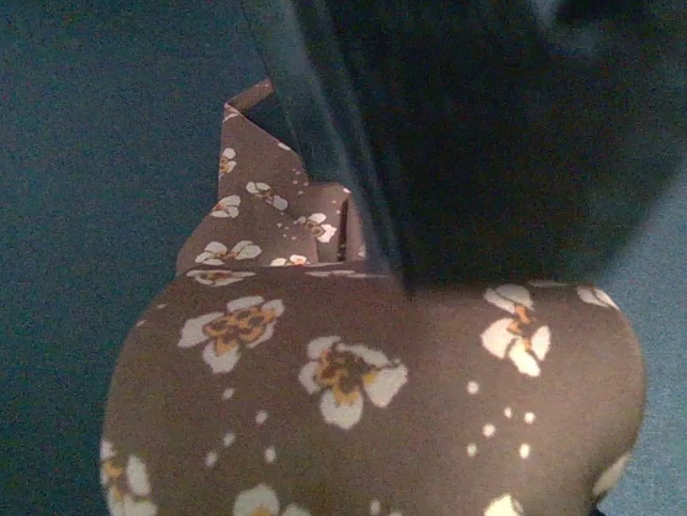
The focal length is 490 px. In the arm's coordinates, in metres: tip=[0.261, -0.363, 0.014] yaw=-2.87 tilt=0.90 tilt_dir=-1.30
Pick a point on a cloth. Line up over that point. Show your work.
Cloth: pixel (312, 409)
Going straight down, the gripper lands at: (375, 431)
Error right in the picture ≈ -0.005 m
Error up in the picture ≈ -0.005 m (measured in the arm's xy plane; from this camera angle, the point appears above the landing spot)
Picture right, in the arm's axes = (cos(yaw), sin(yaw)) = (cos(-2.87), sin(-2.87)) = (-0.963, -0.268)
Picture up, in the arm's axes = (-sin(yaw), cos(yaw)) = (0.268, -0.963)
Move = error right * picture right + error up * picture up = -0.005 * (-0.963, -0.268) + (-0.005) * (0.268, -0.963) = (0.003, 0.006) m
New position = tip + move = (0.261, -0.363) + (0.003, 0.006) = (0.264, -0.357) m
Distance to move = sqrt(0.003^2 + 0.006^2) = 0.007 m
Lined up before moving (within 0.02 m)? 0.007 < 0.02, so yes
